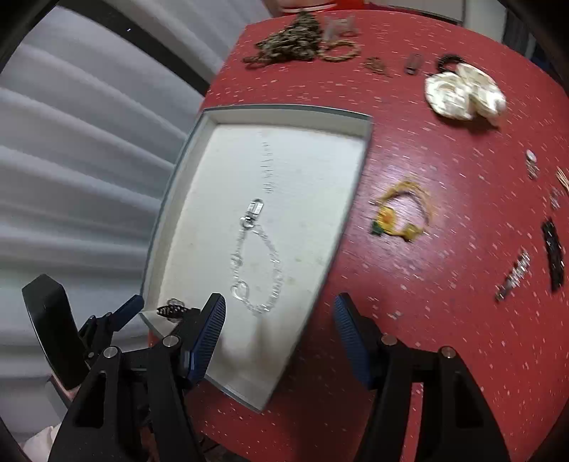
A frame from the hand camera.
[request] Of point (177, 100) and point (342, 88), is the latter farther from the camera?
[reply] No.
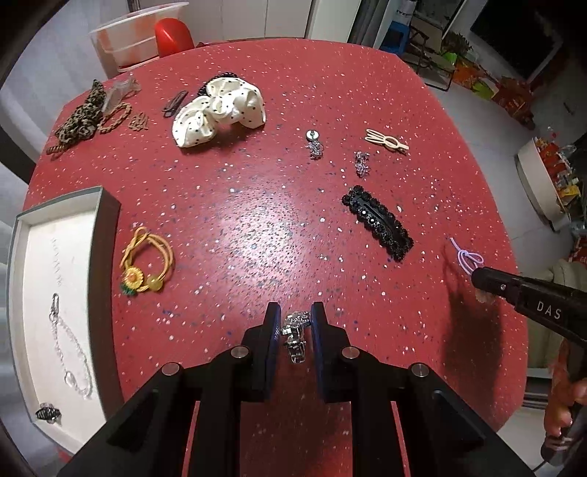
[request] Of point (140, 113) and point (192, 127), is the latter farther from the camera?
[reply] No.
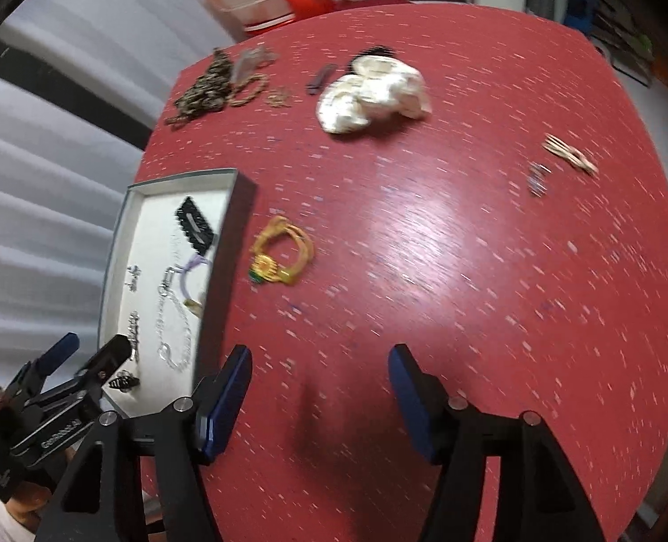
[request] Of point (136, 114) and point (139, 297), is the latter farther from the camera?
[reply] No.
